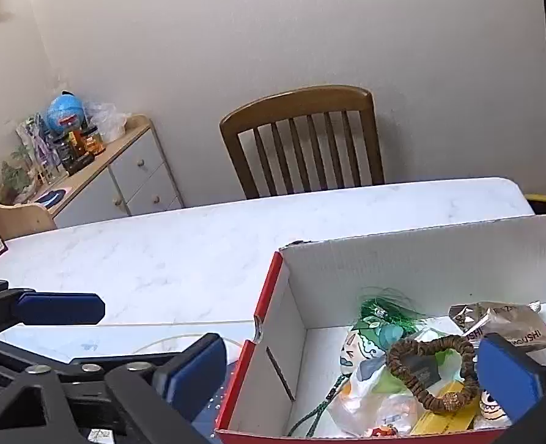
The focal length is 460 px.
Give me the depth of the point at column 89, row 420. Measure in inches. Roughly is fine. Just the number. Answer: 3
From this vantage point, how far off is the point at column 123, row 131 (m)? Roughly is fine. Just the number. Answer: 1.46
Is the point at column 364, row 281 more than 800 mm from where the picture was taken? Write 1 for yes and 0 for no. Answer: 0
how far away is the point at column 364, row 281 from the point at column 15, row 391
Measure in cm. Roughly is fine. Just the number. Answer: 39
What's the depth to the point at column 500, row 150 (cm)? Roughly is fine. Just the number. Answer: 131
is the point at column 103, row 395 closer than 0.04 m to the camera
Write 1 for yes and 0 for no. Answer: 0
